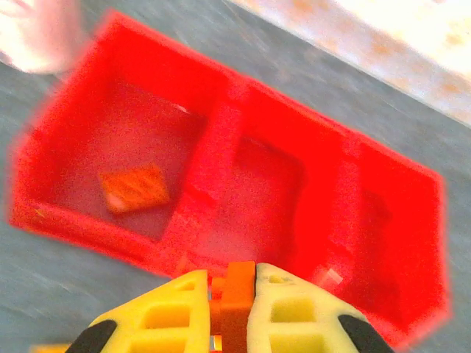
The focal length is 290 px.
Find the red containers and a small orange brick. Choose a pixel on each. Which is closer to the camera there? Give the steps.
Red containers: pixel (221, 140), depth ~ 23.1 cm
Small orange brick: pixel (237, 283), depth ~ 7.9 cm
Compare the depths: 7.9 < 23.1
Closer to the camera: small orange brick
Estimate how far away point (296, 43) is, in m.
0.42
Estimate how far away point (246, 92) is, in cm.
25.4
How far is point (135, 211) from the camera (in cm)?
26.2
